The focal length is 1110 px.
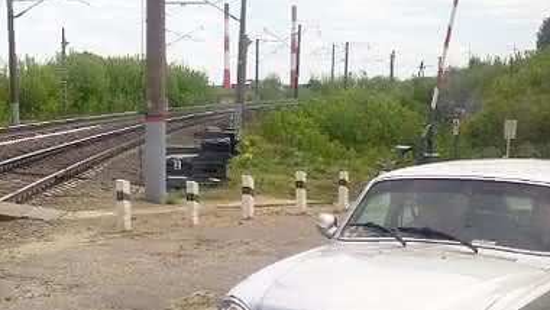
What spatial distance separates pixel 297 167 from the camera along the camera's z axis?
96.4ft

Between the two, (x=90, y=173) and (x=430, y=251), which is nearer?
(x=430, y=251)

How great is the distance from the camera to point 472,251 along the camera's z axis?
21.5 feet

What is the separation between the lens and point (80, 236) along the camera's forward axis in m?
14.7

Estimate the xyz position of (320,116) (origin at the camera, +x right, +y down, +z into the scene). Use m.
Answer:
(1.67, -1.40, 41.14)

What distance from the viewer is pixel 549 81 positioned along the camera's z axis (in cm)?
3230

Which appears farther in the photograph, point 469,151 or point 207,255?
point 469,151

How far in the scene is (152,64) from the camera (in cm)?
1954

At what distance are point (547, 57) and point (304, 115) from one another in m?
9.52

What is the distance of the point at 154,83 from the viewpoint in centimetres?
1948

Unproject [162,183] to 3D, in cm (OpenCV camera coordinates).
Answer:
(-197, 50, 1951)

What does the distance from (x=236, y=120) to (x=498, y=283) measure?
38.3 m

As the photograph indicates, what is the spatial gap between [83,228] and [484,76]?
23.1 metres

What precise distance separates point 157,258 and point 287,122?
25383mm

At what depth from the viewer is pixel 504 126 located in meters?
28.3

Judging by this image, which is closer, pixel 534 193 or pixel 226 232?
pixel 534 193

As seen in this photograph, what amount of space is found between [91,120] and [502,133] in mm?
32394

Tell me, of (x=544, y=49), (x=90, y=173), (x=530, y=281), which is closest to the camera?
(x=530, y=281)

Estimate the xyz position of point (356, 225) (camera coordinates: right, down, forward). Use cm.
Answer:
(53, 46, 720)

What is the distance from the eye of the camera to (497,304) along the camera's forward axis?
556 cm

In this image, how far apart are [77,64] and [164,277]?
6740cm

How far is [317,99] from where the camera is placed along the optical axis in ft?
149

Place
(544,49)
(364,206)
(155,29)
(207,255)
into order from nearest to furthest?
(364,206)
(207,255)
(155,29)
(544,49)
